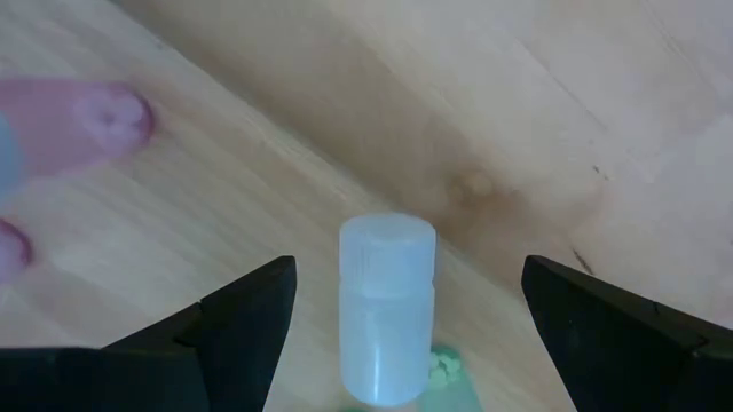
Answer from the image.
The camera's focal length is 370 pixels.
How far forward, along the gripper's axis, is the small whitish medicine bottle @ 387,240 from the tips of the jaws?
11 mm.
State the lateral offset of the small whitish medicine bottle @ 387,240 with respect to the gripper tips.
Left: 5 mm.
State the up/down offset of the small whitish medicine bottle @ 387,240 from the gripper's pointing line in the tool frame.
Up: 6 mm.
